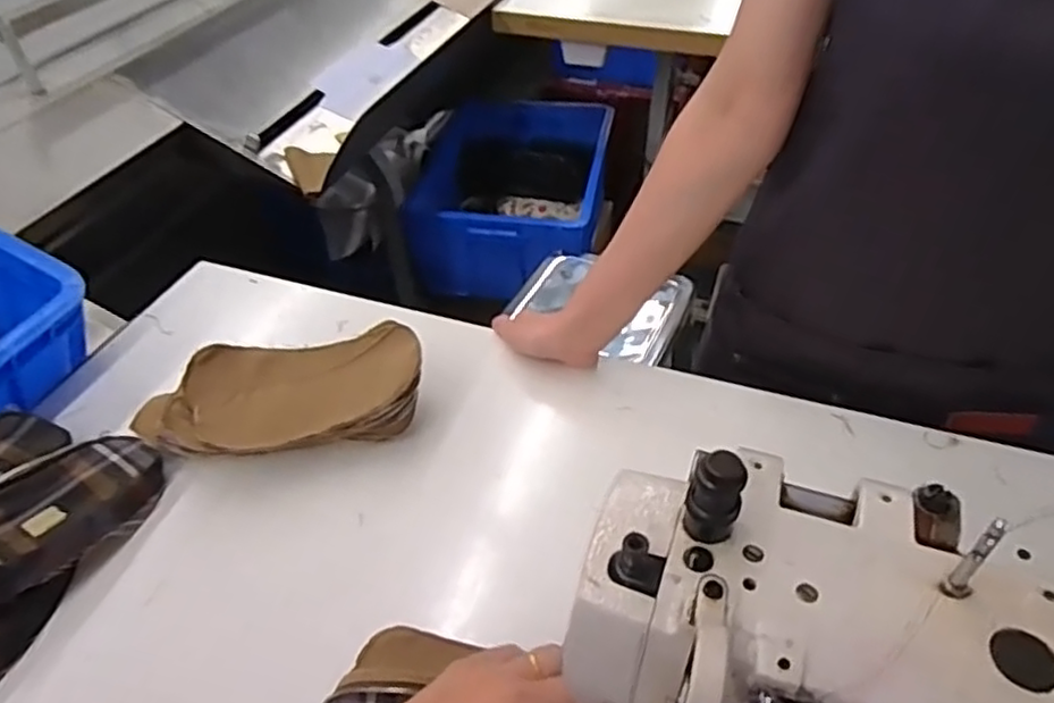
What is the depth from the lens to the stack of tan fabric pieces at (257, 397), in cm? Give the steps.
Edges: (134, 416), (420, 379)
True size across the line of sight ≈ 23.9 cm
Size in the image = √((420 − 134)² + (416 − 379)²) = 288 px
Focal length ≈ 720 px
Distance = focal length × true size ÷ size in the image = 720 × 23.9 ÷ 288 = 59.8 cm
